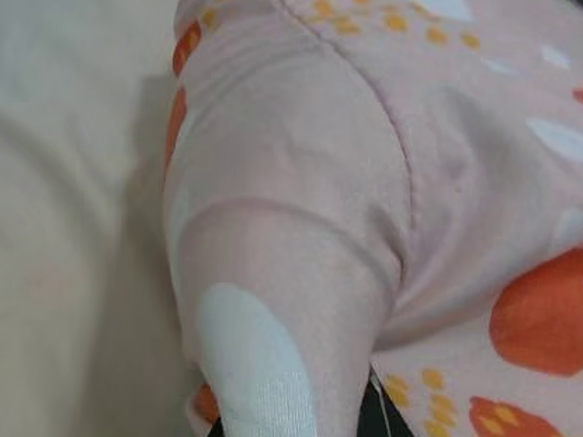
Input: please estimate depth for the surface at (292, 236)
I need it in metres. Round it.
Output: 0.09 m
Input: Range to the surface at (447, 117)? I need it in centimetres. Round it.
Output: 13 cm
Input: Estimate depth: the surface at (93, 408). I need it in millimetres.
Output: 277 mm
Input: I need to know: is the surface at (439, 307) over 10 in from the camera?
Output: no
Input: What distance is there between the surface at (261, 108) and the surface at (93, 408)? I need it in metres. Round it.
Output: 0.22 m
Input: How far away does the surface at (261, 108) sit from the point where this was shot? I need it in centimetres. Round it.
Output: 12 cm
